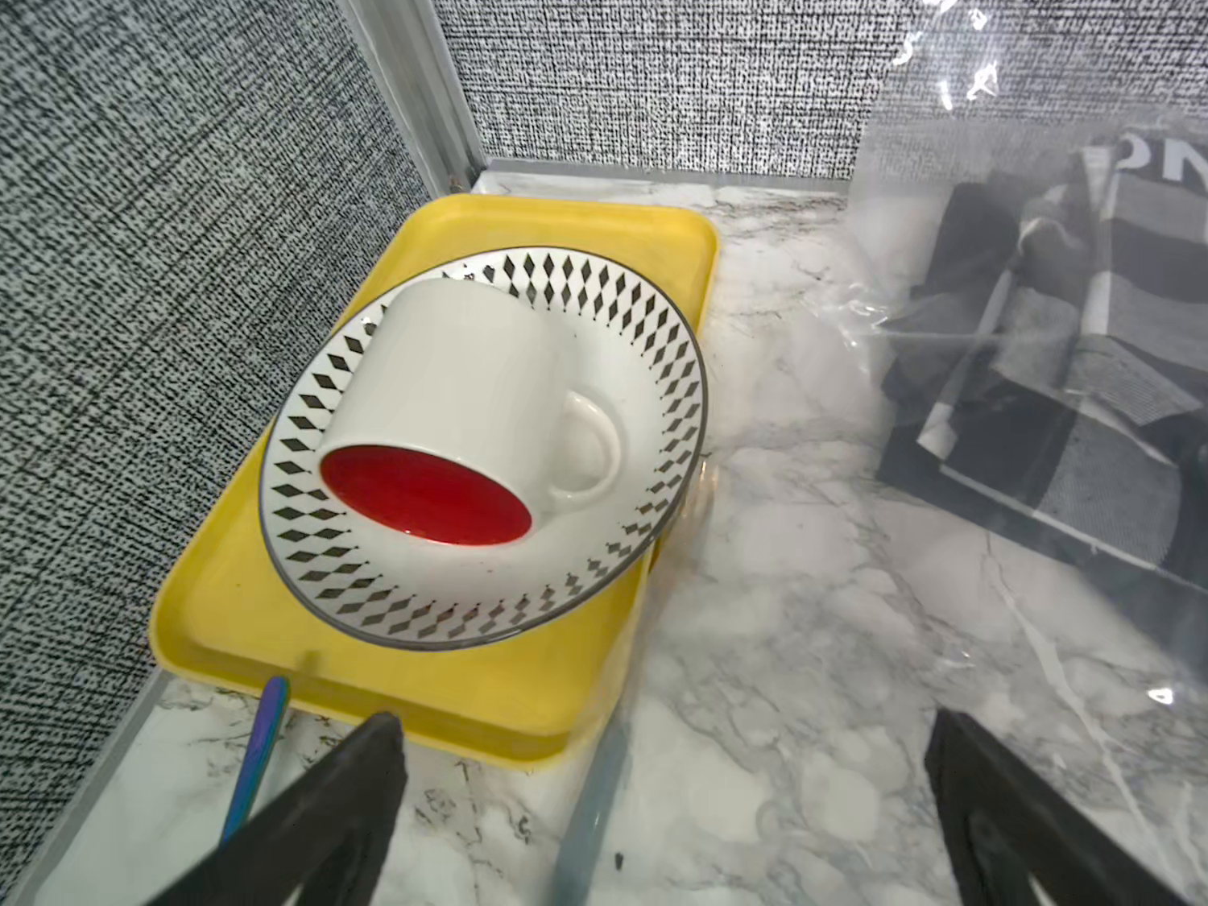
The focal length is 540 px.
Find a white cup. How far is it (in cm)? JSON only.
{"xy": [461, 411], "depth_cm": 19.1}
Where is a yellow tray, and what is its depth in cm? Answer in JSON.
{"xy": [504, 702], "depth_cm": 21.6}
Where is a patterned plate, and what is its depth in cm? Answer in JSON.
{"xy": [407, 592], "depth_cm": 22.3}
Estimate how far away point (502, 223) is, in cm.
36.9
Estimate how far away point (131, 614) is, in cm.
28.1
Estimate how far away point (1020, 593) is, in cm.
22.3
